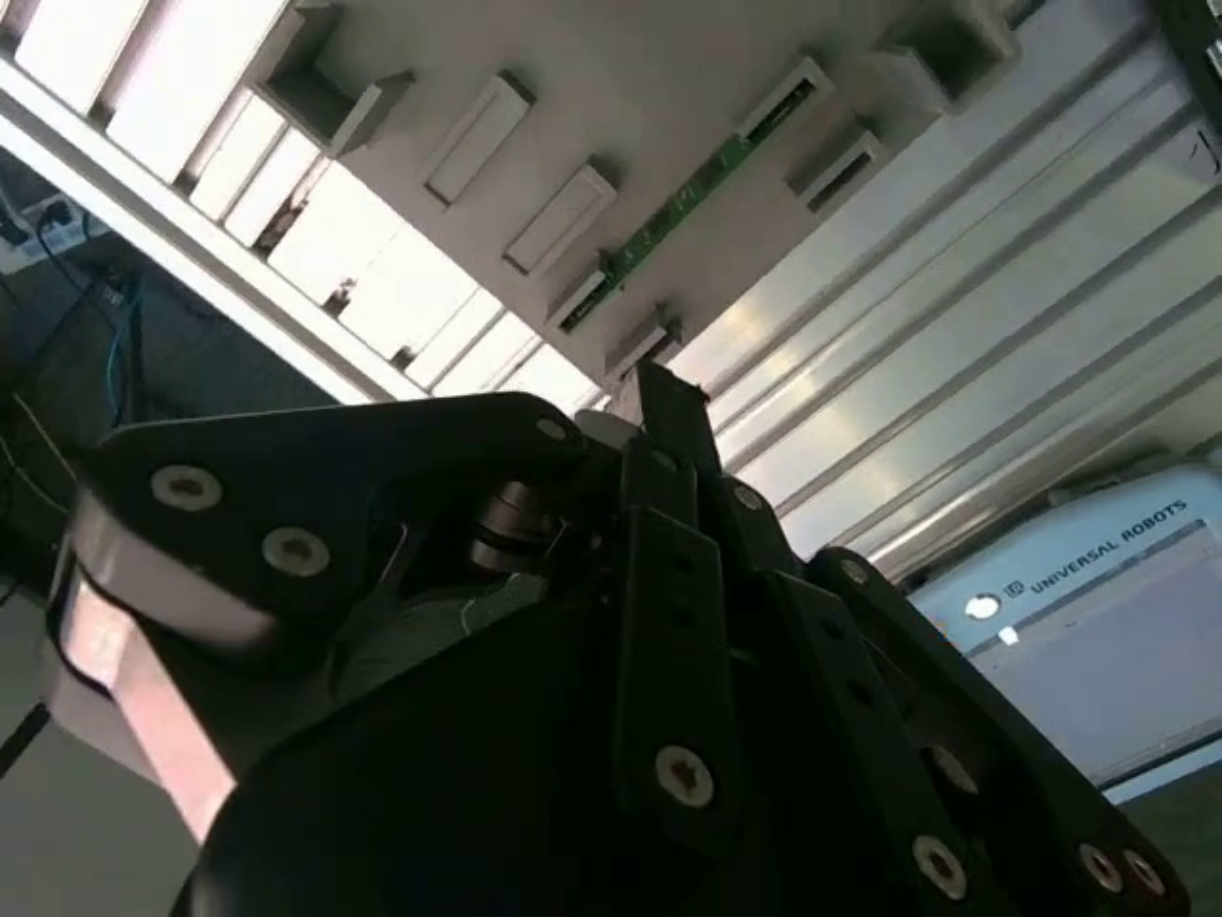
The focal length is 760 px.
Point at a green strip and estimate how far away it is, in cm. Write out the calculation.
Location: (736, 151)
Opposite edges: (561, 323), (806, 81)
Span in the image = √((806 - 561)² + (323 - 81)²) = 344 px
Real span ≈ 13.4 cm
Depth = focal length × real span / span in the image = 760 × 13.4 / 344 = 29.6 cm
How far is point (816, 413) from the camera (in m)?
0.38
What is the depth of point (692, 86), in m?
0.30
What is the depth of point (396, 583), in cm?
9.9
